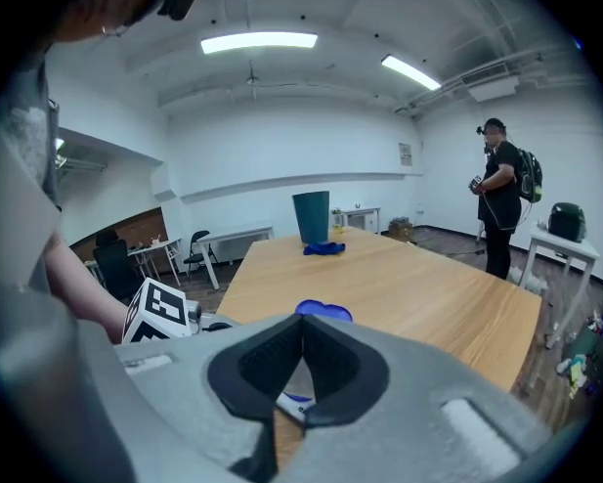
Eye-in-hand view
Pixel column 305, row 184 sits 258.6 cm from the camera.
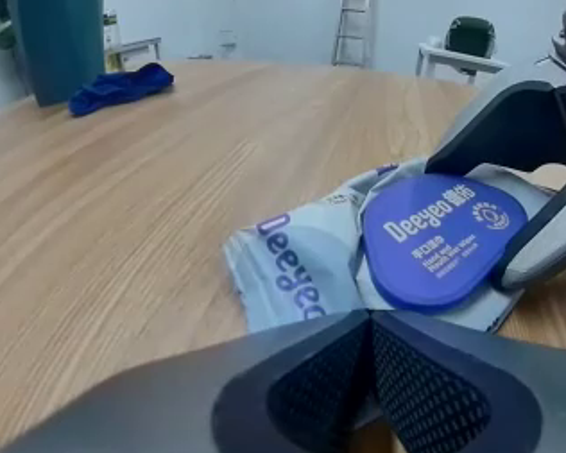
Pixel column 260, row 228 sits 13.7 cm from the camera.
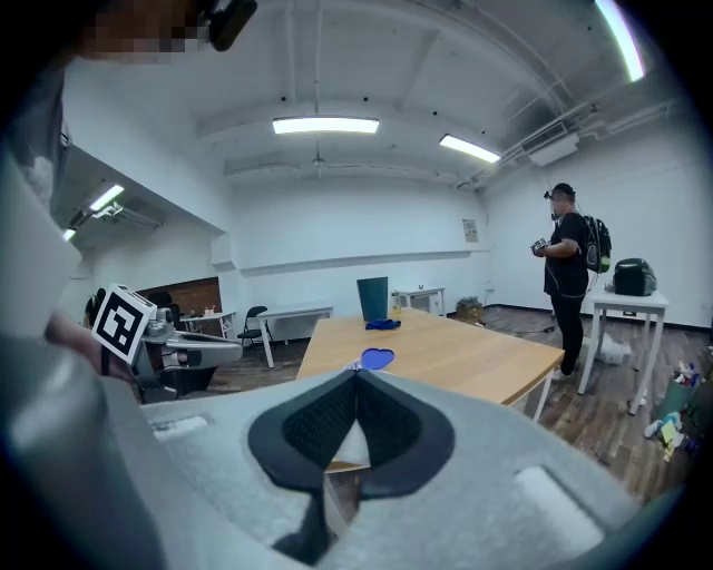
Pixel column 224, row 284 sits 244.2 cm from the camera.
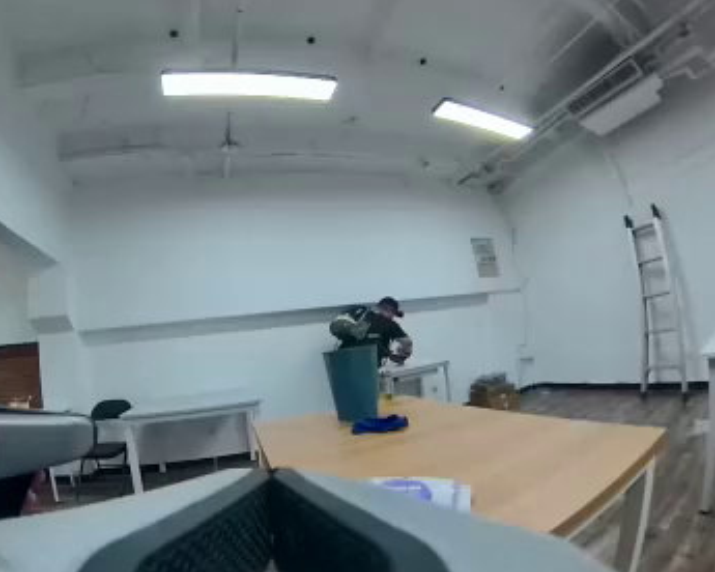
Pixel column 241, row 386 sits 269.5 cm from the camera.
